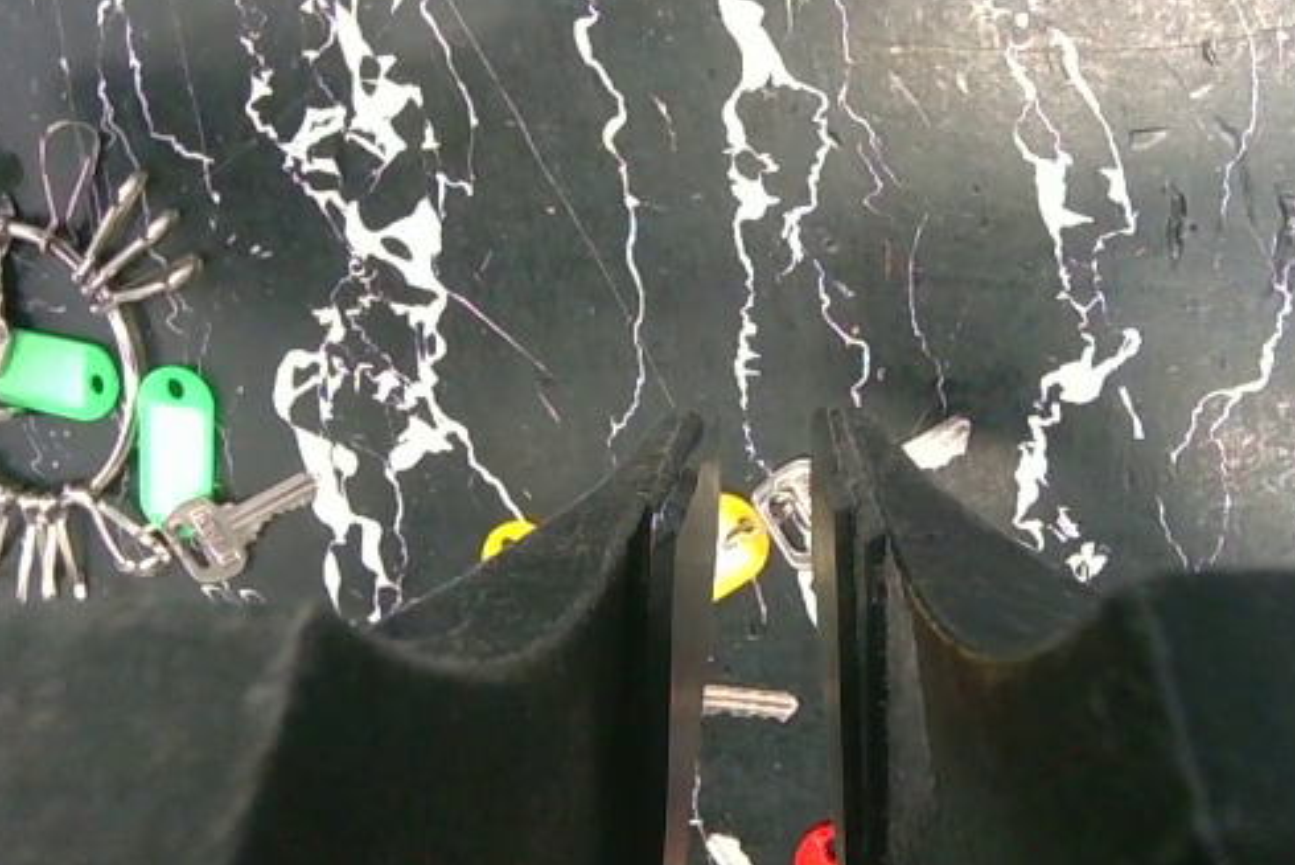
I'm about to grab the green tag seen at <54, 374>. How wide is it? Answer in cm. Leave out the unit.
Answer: 2.2
